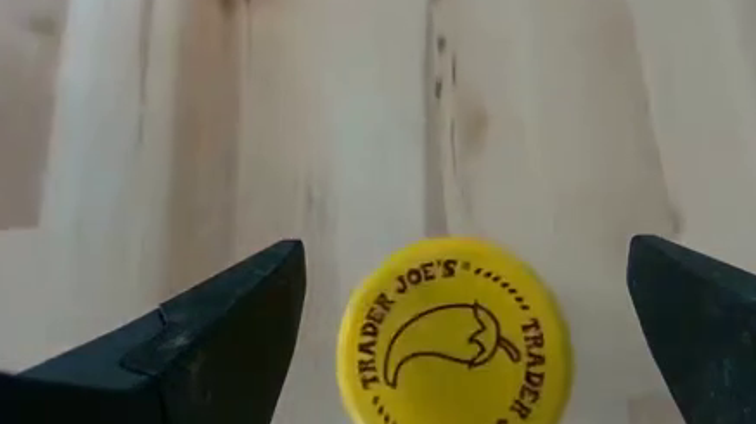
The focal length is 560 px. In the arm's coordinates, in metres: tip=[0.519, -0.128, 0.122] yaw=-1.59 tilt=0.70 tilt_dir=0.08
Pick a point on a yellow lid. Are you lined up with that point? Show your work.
Yellow lid: pixel (452, 353)
Going straight down, the gripper lands at: (460, 268)
Error right in the image: about -0.002 m
Error up in the image: about -0.017 m
Image right, in the arm's axes = (cos(yaw), sin(yaw)) = (cos(-1.59), sin(-1.59)) = (-0.019, -1.000)
Image up, in the arm's axes = (-sin(yaw), cos(yaw)) = (1.000, -0.019)
Move = error right * image right + error up * image up = -0.002 * (-0.019, -1.000) + (-0.017) * (1.000, -0.019) = (-0.017, 0.002) m
Target = tip + move = (0.519, -0.128) + (-0.017, 0.002) = (0.502, -0.126) m
Distance to move = sqrt((-0.017)^2 + 0.002^2) = 0.017 m
Lined up (within 0.02 m)? 0.017 < 0.02, so yes
